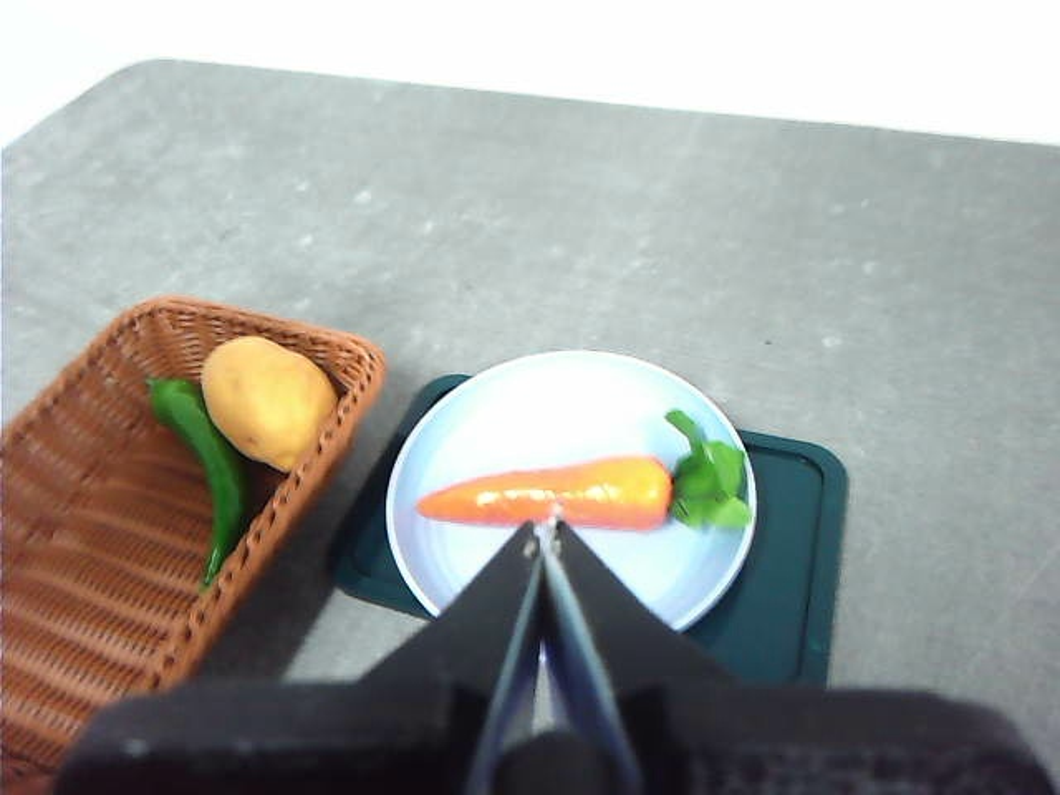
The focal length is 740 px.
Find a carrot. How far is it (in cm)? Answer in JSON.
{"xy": [555, 496], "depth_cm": 39.2}
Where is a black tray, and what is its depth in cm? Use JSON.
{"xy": [797, 547], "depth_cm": 39.9}
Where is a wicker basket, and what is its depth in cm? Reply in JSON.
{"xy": [100, 530], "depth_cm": 43.7}
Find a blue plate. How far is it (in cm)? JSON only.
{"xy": [499, 398], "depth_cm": 45.9}
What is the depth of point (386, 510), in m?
0.400
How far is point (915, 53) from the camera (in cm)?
60.3
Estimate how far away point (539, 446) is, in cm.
44.9
